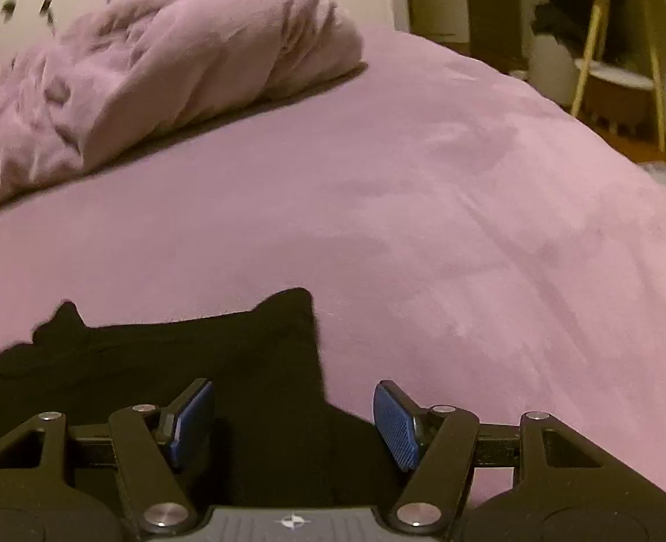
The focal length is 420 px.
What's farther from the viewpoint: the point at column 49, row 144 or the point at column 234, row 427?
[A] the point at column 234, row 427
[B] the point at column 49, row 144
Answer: B
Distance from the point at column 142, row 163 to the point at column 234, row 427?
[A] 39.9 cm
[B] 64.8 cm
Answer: A
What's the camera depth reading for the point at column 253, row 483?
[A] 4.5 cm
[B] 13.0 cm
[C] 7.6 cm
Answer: B
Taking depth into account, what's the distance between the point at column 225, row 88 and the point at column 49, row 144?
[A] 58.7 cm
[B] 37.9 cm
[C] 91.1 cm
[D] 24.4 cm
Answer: D
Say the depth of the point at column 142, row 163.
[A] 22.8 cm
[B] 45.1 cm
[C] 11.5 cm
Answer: B
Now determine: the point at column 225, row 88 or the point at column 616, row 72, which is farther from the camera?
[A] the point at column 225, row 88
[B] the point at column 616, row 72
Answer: B
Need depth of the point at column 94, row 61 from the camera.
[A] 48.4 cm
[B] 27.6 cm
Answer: A
